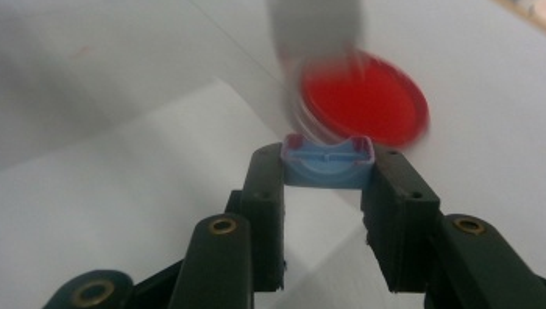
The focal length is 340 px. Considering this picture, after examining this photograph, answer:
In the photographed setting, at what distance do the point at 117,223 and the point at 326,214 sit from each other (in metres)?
0.086

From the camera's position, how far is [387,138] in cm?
17.0

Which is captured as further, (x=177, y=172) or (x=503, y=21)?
(x=503, y=21)

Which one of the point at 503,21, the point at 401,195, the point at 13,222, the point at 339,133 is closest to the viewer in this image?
the point at 401,195

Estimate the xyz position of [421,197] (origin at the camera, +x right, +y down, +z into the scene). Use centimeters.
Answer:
(3.2, 0.9, 7.2)

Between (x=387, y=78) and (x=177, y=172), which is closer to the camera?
(x=177, y=172)

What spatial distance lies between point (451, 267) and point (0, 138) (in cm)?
17.2

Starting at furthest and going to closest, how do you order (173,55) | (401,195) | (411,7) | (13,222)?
(411,7) → (173,55) → (13,222) → (401,195)

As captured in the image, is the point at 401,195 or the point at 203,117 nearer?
the point at 401,195

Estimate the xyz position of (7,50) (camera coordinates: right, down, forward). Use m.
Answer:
(-0.133, -0.052, 0.177)

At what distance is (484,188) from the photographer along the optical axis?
0.179 meters

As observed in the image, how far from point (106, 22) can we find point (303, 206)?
0.521 ft

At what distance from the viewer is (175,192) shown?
145 millimetres

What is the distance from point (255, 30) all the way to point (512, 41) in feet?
0.794

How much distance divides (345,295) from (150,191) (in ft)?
0.294

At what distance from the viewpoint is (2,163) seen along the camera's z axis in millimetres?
140

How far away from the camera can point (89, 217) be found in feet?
0.435

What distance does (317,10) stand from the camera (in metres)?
0.087

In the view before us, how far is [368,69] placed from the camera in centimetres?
20.2

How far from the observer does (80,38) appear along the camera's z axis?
19.2 centimetres

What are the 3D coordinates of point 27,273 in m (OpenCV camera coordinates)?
(-0.082, 0.040, 0.118)

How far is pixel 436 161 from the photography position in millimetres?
184

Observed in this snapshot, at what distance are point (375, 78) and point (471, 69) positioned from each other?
0.357 feet
